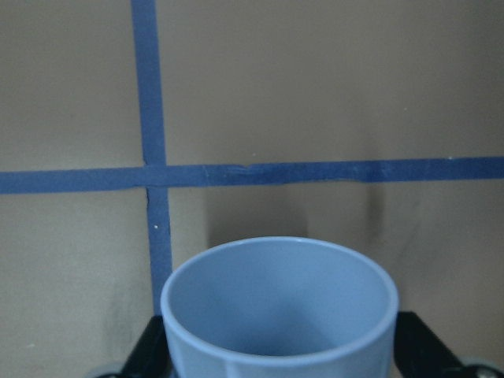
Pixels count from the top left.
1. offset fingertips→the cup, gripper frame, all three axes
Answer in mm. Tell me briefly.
Estimate: 3 mm left, 12 mm up and 10 mm back.
